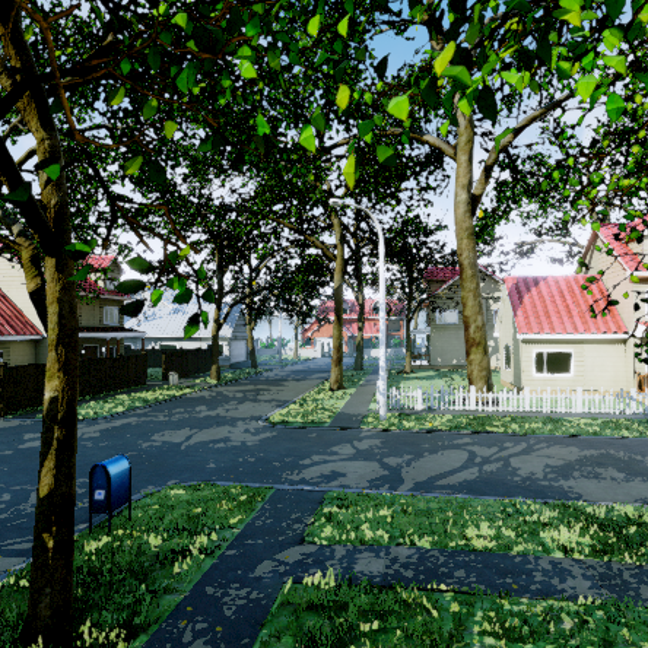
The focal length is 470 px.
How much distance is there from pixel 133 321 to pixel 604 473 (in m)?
46.8

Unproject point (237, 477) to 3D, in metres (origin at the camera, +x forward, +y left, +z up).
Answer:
(11.76, 2.17, -3.89)

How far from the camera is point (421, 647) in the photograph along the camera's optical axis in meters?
5.19

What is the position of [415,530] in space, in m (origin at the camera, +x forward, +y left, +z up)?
(8.27, -1.63, -3.68)

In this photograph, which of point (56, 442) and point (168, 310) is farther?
point (168, 310)

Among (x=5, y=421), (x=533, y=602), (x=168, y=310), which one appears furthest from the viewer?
(x=168, y=310)

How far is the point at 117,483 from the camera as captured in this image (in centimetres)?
857

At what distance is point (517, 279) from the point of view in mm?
27298

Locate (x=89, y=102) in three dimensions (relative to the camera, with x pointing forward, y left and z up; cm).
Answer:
(800, 397, 374)

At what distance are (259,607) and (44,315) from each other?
4.59m

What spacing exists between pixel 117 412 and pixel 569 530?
763 inches

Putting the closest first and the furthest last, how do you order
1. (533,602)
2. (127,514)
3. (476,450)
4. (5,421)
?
1. (533,602)
2. (127,514)
3. (476,450)
4. (5,421)

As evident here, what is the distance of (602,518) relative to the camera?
8.94 meters

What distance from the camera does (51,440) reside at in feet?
18.0

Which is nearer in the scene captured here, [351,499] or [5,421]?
[351,499]

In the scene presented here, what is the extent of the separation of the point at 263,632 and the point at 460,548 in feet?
12.0

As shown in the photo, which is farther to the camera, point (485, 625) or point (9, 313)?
point (9, 313)

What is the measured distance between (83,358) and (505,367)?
28650mm

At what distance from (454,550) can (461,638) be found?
228 cm

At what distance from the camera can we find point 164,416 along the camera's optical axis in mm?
20485

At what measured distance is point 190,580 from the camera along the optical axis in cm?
682

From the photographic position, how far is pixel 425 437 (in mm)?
16204

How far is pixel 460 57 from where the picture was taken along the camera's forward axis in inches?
73.3
